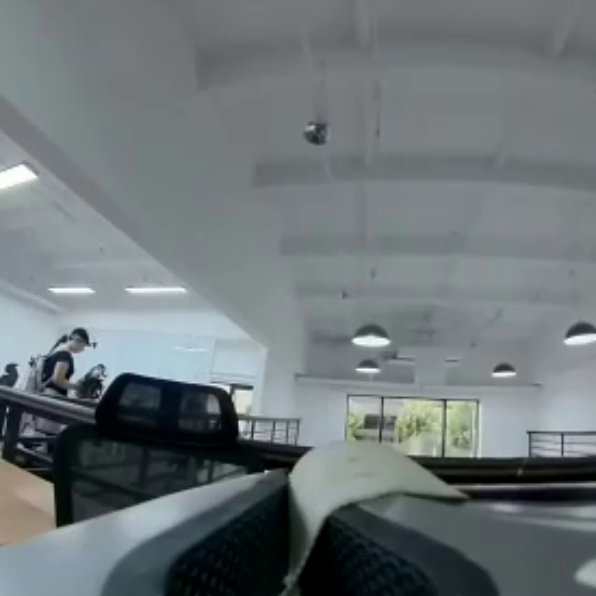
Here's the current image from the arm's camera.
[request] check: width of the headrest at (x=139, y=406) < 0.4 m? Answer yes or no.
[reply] Yes.
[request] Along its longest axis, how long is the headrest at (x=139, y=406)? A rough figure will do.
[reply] 0.34 m.
